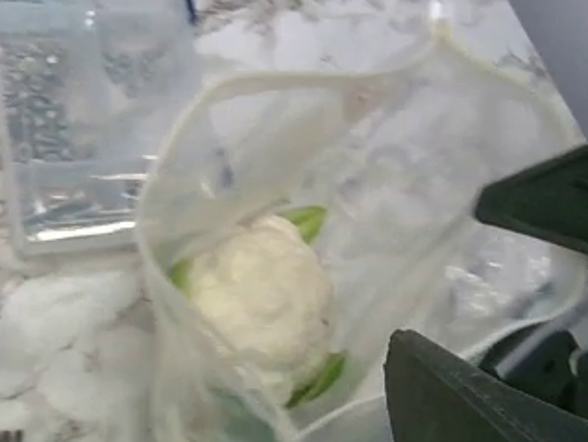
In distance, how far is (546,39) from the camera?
76.3 cm

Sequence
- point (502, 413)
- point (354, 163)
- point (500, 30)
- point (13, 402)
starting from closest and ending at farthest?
1. point (502, 413)
2. point (13, 402)
3. point (354, 163)
4. point (500, 30)

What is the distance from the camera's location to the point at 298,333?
39.8 cm

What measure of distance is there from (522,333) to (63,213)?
376mm

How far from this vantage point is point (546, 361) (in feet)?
1.850

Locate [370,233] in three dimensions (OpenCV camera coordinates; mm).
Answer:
(58, 10, 569)

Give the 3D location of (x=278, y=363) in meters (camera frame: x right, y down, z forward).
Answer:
(-0.009, 0.077, 0.393)

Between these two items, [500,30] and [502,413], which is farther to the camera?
[500,30]

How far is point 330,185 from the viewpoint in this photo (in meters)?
0.560

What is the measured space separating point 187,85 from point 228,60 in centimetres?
4.6

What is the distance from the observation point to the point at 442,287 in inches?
23.25

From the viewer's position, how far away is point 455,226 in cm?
61.1

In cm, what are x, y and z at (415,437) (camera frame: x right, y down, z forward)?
(2.1, 3.8, 12.8)

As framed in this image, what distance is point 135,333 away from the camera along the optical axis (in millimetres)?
446

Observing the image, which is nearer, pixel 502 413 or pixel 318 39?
pixel 502 413

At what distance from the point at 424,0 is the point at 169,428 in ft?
1.523

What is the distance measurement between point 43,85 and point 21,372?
0.182 meters

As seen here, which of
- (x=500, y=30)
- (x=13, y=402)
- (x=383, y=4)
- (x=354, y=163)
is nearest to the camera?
(x=13, y=402)

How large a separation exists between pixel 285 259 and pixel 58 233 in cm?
14.3

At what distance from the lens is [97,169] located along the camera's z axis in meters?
0.457

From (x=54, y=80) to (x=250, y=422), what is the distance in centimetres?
25.7

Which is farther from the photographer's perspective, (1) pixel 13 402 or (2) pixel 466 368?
(1) pixel 13 402

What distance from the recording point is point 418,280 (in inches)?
22.76
